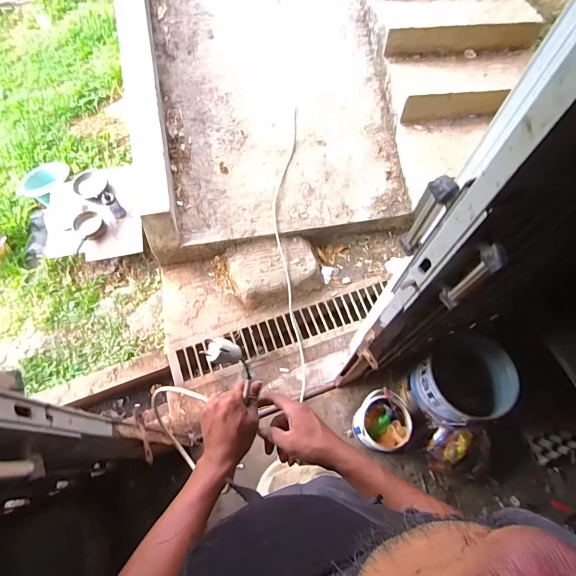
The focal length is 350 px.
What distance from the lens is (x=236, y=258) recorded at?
1661mm

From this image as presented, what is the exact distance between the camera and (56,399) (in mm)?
1607

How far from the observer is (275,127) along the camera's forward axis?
1.728m

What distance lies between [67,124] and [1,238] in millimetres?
892

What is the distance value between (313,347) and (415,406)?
18.47 inches

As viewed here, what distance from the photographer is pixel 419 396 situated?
124.8cm

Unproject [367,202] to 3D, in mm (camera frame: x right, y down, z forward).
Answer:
(386, -417, 1734)

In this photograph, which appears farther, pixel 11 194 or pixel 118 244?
pixel 11 194

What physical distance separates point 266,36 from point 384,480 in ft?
6.689

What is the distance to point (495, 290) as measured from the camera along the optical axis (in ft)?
4.419

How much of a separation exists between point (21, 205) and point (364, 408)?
222.8 centimetres

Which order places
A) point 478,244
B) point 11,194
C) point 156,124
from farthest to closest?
point 11,194 > point 156,124 > point 478,244

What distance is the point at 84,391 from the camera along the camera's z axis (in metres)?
1.636

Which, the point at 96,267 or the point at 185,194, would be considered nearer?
the point at 185,194

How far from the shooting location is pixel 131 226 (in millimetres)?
1895

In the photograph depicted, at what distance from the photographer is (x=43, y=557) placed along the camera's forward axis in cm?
110.2

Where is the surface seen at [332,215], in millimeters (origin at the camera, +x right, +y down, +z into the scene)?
(216, -350, 1704)

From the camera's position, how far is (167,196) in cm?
154.7

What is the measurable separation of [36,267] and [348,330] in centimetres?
171.9

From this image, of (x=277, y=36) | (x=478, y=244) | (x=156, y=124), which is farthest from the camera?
(x=277, y=36)

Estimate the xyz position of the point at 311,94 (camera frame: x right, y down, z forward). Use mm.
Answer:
(116, -957, 1759)

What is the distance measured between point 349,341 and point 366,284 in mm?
296

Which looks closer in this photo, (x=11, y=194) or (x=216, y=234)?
(x=216, y=234)
